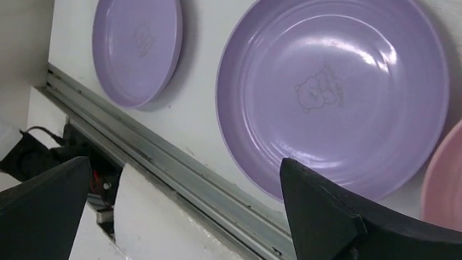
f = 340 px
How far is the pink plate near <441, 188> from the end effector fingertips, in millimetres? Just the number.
191

